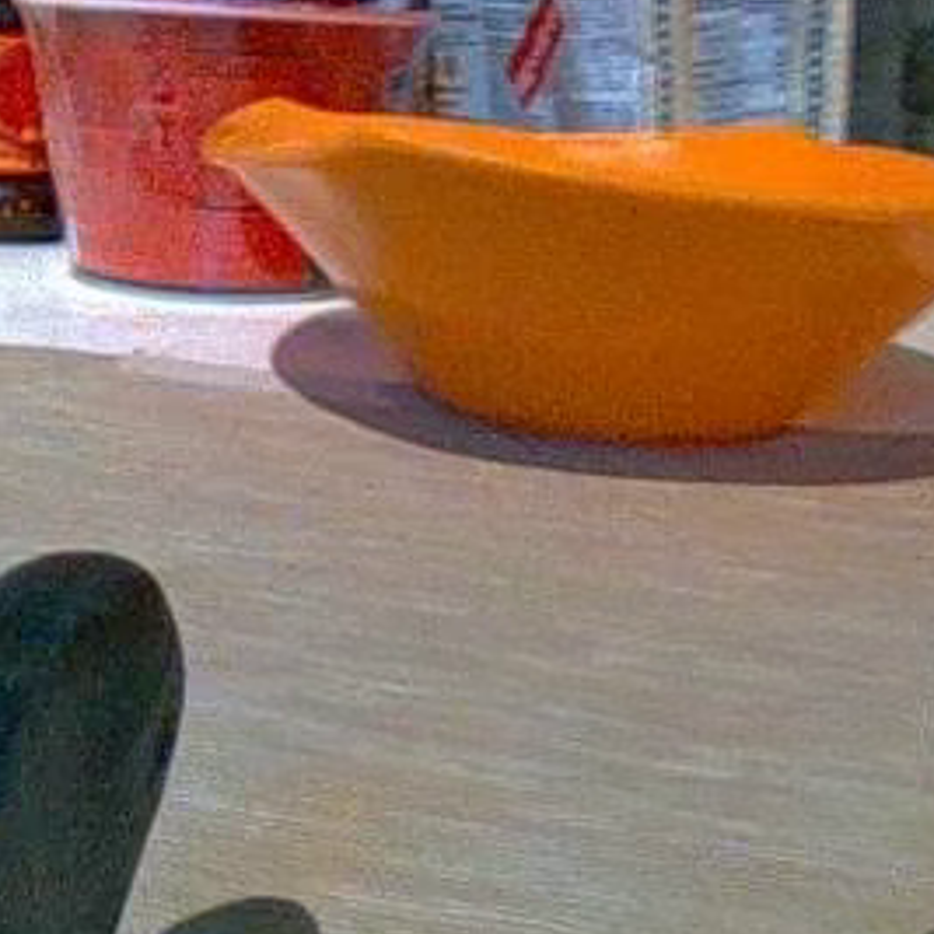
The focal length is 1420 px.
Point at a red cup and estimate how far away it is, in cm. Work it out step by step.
Pixel: (138, 71)
Edge pixels: (205, 287), (222, 0)
Apparent span = sqrt((222 - 205)**2 + (287 - 0)**2) = 288 px
True span ~ 8.0 cm
Distance from the camera = focal length * true span / apparent span = 1420 * 8.0 / 288 = 39.4 cm
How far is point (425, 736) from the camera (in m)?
0.172
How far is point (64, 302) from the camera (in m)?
0.406
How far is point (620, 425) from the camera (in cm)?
28.4
